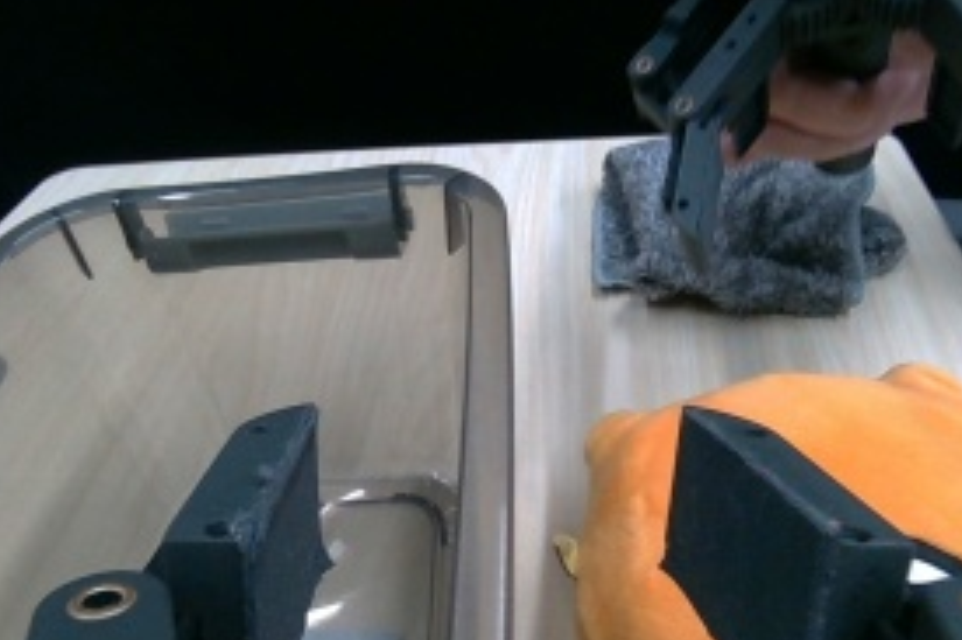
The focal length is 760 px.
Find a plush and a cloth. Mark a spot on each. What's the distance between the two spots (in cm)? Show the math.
Plush: pixel (939, 463), depth ≈ 16.6 cm
Cloth: pixel (802, 243), depth ≈ 35.5 cm
Gap in the image plane ≈ 11.0 cm
Depth gap = 35.5 − 16.6 = 18.9 cm
Total distance = √(gap in the image plane² + depth gap²) = √(11.0² + 18.9²) = 21.9 cm
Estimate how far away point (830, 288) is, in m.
0.346
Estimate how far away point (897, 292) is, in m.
0.362
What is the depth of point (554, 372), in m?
0.354
